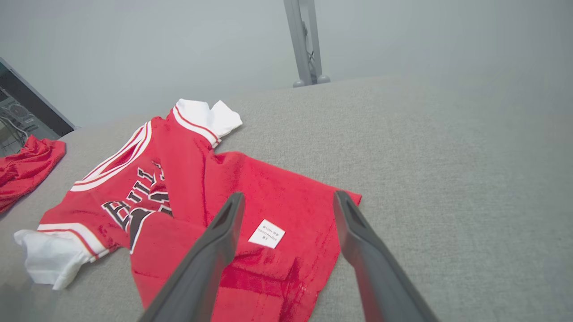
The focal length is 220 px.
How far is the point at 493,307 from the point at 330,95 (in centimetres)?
32.2

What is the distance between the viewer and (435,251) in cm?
17.7

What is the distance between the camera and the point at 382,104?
309mm

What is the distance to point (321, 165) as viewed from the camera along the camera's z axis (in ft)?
0.84

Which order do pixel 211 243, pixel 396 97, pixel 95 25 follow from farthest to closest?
1. pixel 95 25
2. pixel 396 97
3. pixel 211 243

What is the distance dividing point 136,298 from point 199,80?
2.159 feet

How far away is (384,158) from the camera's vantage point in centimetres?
24.3

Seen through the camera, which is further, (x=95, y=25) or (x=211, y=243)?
(x=95, y=25)

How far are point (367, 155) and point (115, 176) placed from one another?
339mm

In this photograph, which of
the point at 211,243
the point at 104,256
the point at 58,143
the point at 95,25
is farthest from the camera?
the point at 95,25

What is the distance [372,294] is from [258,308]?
0.12 metres

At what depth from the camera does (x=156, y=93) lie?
2.427ft

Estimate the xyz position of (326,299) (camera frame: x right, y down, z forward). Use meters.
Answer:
(0.032, 0.097, 0.175)

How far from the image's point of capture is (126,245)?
23.9 cm

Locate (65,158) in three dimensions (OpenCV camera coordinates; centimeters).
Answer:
(-45.3, -4.2, 43.8)

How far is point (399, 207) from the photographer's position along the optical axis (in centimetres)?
20.5

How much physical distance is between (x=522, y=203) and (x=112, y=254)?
416mm

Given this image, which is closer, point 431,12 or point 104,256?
point 104,256

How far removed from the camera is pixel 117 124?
1.612 ft

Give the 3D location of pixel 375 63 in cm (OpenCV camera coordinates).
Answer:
(24.9, -32.0, 60.6)

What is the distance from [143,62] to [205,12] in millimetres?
267

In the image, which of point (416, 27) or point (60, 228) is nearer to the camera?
point (60, 228)

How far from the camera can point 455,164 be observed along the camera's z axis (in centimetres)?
22.1
